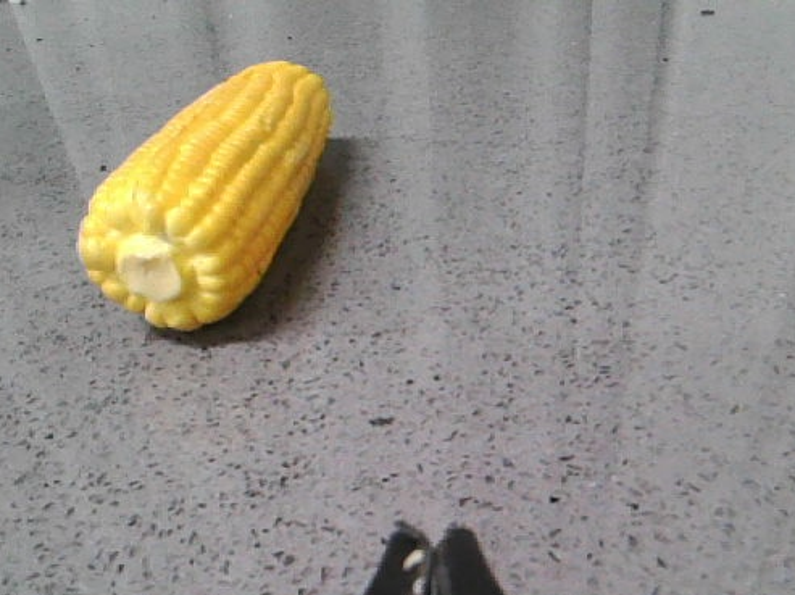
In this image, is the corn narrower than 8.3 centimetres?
yes
